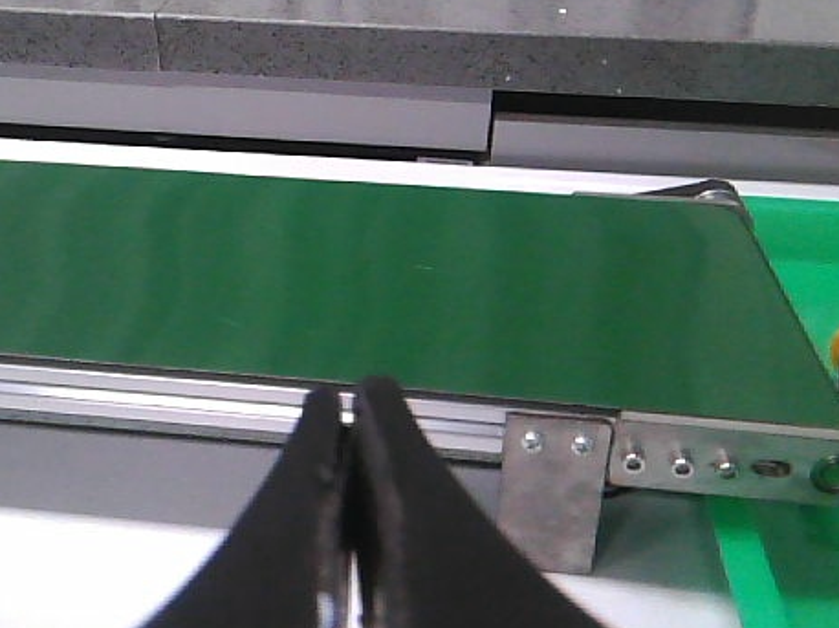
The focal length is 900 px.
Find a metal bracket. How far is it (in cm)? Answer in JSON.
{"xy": [554, 482], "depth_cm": 30.0}
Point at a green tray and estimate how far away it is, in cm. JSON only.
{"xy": [806, 595], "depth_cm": 30.7}
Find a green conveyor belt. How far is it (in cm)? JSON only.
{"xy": [257, 266], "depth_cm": 36.3}
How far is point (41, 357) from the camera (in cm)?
31.2
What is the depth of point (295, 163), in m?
0.608
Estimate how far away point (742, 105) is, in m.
0.580
